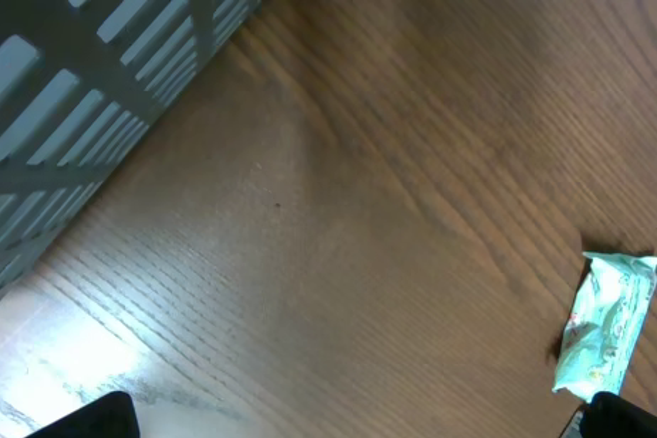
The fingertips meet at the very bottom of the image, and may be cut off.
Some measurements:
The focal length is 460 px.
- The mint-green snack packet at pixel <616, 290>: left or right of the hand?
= right
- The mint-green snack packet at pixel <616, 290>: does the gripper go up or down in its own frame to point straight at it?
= Down.
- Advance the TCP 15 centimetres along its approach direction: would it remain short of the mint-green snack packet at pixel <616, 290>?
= Yes.
